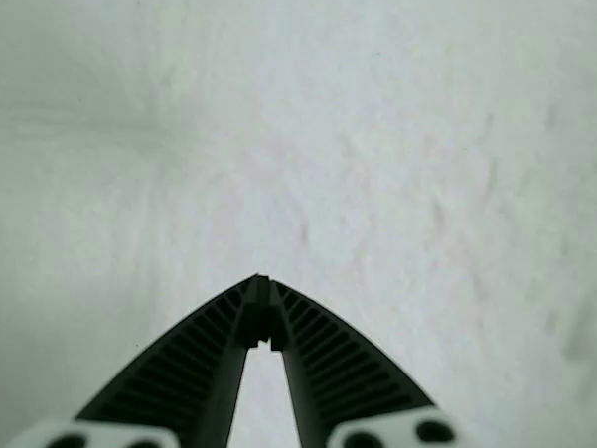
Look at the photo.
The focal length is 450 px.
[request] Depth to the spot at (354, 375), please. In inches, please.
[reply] 3.6
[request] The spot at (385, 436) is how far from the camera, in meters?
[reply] 0.074
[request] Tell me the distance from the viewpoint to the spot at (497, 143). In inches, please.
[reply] 6.9
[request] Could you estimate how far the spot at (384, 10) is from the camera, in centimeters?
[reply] 16.7
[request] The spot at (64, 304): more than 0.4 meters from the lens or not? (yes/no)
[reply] no
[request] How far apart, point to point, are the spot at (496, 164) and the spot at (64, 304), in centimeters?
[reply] 18.7
